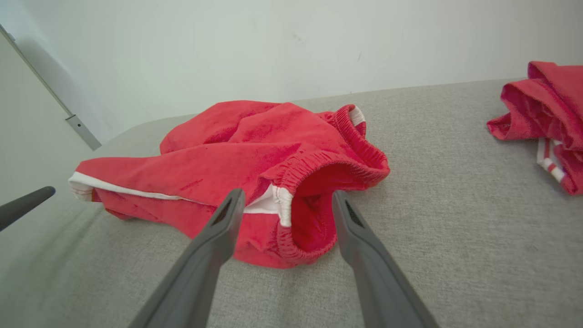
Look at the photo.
From the camera, how far is the spot at (173, 22) in millimeters?

638 mm

From the camera, how far is the spot at (370, 70) in millimeters?

572 mm

From the camera, how far is the spot at (99, 235) in millimeters?

241 mm

From the camera, how far is the spot at (94, 174) in millimeters?

222 mm

From the camera, how far is the spot at (229, 11) in millimeters?

576 mm

From the camera, how far is the spot at (447, 238) in millimeters?

143 mm

